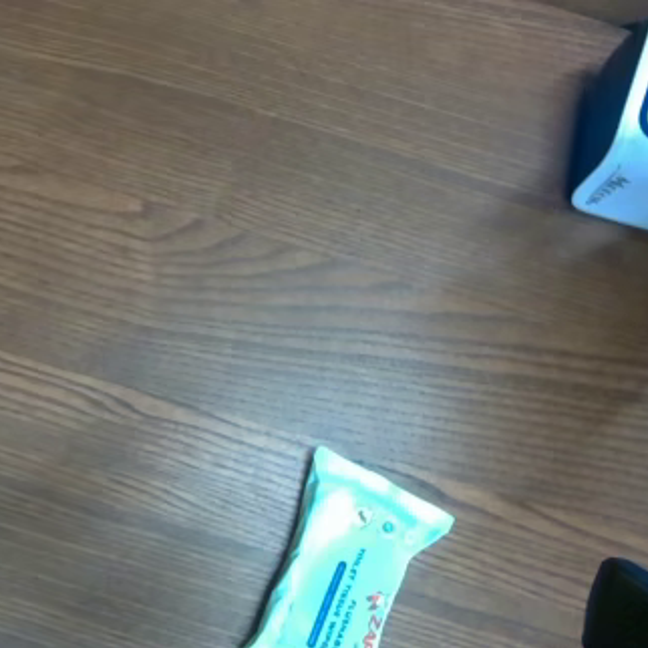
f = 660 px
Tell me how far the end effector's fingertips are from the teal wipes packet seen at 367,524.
Distance is 0.293 meters.

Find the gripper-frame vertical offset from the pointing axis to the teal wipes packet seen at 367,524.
It's 0.173 meters down.

